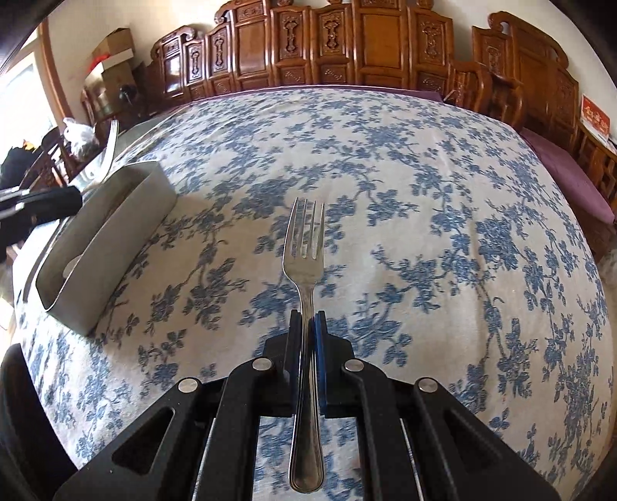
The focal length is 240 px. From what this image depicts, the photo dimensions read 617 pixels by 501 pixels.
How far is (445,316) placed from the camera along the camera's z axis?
13.7 cm

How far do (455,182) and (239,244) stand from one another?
9.32 inches

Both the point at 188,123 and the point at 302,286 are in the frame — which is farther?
the point at 188,123

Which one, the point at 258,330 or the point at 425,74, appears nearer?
the point at 258,330

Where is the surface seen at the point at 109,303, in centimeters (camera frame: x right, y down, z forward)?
(-19.6, 4.3, 17.2)

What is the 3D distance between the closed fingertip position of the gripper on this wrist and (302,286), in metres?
0.023

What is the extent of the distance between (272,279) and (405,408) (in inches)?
5.01

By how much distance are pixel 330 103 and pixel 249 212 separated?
34.0 cm

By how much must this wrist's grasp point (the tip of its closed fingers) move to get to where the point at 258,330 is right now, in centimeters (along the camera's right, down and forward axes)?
(-3.2, 0.9, 1.9)

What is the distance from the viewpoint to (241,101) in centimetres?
50.8

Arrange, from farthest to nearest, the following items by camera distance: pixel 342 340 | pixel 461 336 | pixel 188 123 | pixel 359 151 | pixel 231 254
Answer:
pixel 188 123
pixel 359 151
pixel 231 254
pixel 461 336
pixel 342 340

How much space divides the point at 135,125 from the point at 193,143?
162.5 cm

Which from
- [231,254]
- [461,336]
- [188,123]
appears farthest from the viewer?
[188,123]

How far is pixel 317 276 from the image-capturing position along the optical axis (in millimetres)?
142

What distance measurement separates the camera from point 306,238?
0.156 metres

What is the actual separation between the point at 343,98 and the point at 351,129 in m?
0.187

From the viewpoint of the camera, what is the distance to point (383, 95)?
0.434 m

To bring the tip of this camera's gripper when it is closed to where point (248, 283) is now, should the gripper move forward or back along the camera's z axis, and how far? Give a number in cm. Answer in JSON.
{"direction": "forward", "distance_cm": 4.1}

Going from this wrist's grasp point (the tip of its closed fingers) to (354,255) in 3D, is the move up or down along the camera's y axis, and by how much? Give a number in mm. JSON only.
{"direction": "up", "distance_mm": 40}

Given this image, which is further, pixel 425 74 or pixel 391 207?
pixel 425 74

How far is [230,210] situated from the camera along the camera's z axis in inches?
8.83

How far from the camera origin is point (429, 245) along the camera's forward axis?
0.567 feet

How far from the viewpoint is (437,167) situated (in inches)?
9.33

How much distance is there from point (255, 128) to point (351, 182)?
0.237 metres

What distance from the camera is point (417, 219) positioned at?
191 mm

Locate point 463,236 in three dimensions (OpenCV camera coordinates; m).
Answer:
(0.135, -0.020, 0.173)

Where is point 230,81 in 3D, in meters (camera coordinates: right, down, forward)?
(-0.469, -1.092, 1.093)
